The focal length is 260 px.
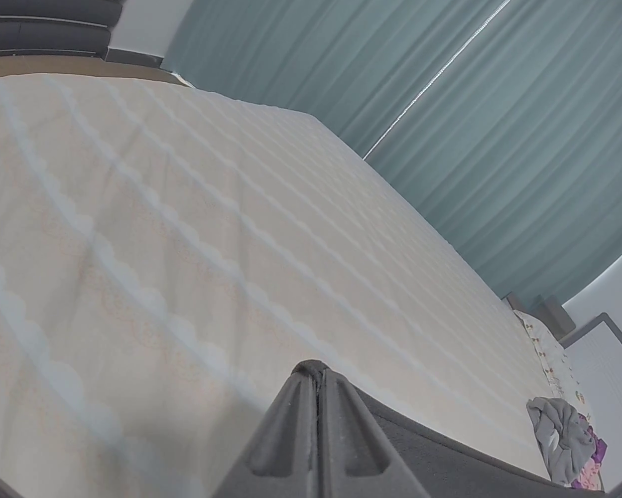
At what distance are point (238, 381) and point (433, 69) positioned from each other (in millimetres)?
1549

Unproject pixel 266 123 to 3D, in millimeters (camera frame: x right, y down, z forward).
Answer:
(-113, -312, 602)

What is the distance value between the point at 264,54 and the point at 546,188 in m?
1.884

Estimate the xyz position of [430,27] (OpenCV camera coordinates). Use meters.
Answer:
(0.612, -1.153, 0.996)

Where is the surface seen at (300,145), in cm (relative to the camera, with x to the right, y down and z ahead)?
(-2.8, -26.9, 64.5)

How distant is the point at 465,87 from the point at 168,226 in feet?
4.991

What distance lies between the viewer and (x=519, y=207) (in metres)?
1.245

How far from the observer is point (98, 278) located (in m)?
0.145

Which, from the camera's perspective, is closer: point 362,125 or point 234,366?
point 234,366

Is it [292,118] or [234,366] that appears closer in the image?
[234,366]

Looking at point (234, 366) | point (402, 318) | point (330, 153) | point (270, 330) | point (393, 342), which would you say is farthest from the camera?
point (330, 153)

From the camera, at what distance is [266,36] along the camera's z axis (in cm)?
129.7

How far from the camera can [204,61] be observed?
1.539 meters

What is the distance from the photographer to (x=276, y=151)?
507 mm

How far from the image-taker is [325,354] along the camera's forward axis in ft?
0.756

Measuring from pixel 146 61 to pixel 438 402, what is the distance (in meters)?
2.694

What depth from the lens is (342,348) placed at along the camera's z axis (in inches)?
9.84

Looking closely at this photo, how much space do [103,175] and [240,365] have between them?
0.211 m

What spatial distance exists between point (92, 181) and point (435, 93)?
148.9cm

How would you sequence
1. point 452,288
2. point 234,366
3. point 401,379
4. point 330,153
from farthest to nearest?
point 330,153 > point 452,288 > point 401,379 > point 234,366

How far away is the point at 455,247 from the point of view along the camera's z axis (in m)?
1.458

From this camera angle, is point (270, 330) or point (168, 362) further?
point (270, 330)

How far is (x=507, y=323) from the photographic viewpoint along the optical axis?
88.4 cm
